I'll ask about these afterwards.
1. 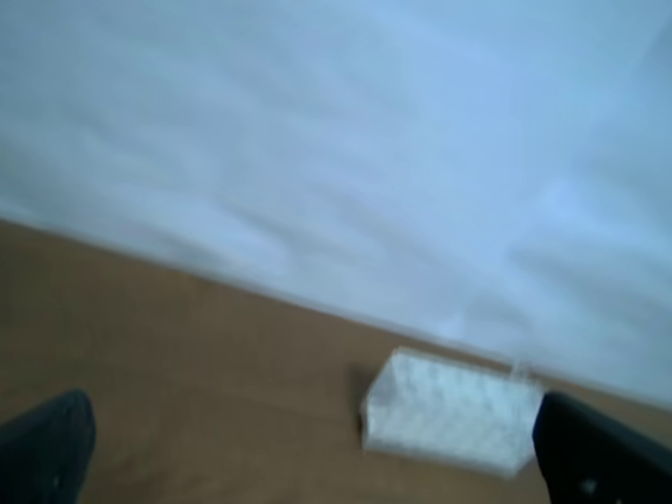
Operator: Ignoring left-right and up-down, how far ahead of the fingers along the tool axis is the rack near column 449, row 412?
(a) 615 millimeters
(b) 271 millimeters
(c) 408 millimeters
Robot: (b)
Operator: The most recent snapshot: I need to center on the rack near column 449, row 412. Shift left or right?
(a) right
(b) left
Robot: (a)
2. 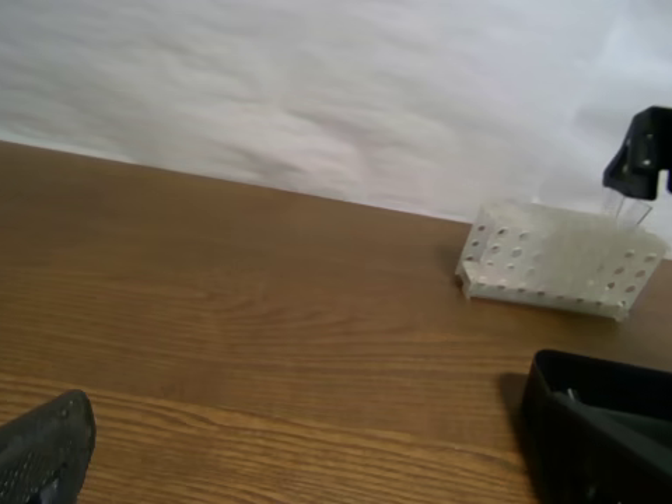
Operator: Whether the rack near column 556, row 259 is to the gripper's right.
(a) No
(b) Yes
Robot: (b)
